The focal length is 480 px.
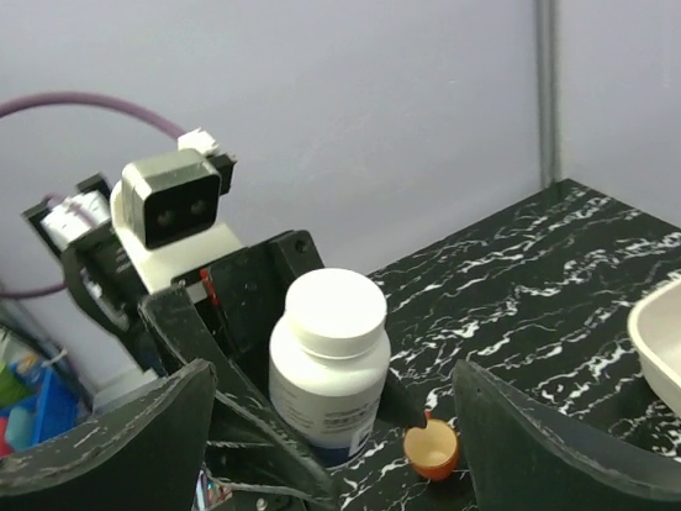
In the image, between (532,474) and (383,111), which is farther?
(383,111)

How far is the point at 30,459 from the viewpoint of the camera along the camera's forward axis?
0.247 feet

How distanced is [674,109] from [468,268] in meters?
0.394

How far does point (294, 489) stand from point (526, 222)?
0.765 meters

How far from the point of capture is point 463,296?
773 mm

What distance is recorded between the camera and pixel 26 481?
6.5 centimetres

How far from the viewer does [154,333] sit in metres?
0.215

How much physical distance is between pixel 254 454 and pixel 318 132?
26.38 inches

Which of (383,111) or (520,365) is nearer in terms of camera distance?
(520,365)

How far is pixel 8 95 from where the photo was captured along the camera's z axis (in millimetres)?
612

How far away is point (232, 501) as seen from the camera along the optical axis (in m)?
0.585

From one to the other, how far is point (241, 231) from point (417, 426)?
0.670m

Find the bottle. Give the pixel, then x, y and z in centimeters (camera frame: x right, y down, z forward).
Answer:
[328, 372], at (-0.4, 4.4, 18.0)

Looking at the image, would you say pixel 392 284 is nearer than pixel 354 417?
No

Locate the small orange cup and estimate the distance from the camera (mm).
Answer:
[433, 448], 525 mm

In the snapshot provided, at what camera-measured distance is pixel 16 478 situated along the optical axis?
6.6 centimetres

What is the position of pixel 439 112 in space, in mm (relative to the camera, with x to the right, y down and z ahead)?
(181, -259, 884)

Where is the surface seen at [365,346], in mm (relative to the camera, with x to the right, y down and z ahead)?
(9, 34, 180)

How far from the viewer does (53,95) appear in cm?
61.6
